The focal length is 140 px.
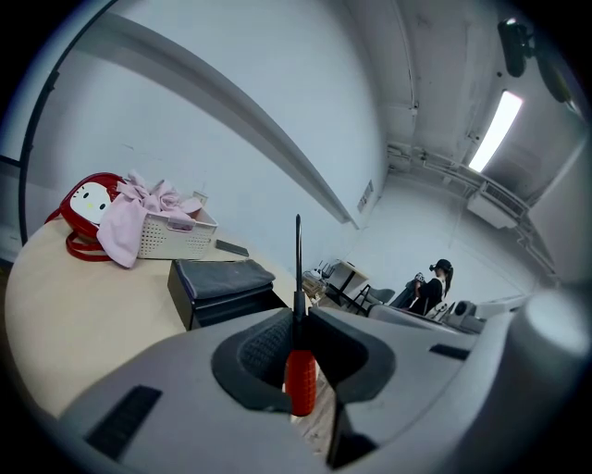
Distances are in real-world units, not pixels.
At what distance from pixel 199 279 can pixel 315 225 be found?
5.367 ft

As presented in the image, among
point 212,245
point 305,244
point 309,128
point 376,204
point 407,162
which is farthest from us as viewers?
point 376,204

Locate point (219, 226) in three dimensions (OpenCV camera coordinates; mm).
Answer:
(-557, -80, 915)

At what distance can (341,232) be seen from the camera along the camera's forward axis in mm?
2459

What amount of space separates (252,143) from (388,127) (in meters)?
2.26

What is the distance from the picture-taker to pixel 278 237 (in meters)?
1.41

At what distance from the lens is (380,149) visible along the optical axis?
1883 mm

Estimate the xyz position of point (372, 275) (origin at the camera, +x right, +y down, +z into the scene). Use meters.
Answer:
(1.476, 0.753, 2.536)

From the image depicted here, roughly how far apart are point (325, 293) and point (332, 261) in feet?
2.20

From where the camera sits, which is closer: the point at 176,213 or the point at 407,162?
the point at 176,213

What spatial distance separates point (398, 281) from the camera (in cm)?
223.0

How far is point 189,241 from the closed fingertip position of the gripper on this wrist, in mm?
411

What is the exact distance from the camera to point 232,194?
0.88m

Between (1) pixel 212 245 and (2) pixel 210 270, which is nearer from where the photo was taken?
(2) pixel 210 270

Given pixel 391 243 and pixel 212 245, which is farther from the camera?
pixel 391 243

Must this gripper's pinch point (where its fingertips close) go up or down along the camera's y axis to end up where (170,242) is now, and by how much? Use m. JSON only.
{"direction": "up", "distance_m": 0.041}

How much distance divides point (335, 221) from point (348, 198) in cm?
44.6

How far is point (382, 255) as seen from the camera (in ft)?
8.28

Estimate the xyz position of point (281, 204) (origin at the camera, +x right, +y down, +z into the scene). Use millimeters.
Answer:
(-148, -302, 1230)

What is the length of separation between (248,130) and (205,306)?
961 millimetres

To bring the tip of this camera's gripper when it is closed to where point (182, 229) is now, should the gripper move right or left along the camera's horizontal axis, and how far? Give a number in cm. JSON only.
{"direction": "left", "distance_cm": 32.3}

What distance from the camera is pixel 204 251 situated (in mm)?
420

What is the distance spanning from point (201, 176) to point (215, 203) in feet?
0.63

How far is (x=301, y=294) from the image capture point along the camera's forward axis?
110 mm

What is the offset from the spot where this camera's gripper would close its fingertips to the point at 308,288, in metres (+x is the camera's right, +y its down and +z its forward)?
(0.145, 0.691, 1.861)

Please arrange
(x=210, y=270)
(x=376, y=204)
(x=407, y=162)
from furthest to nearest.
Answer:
(x=376, y=204) > (x=407, y=162) > (x=210, y=270)

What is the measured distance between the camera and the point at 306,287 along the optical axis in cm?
198.3
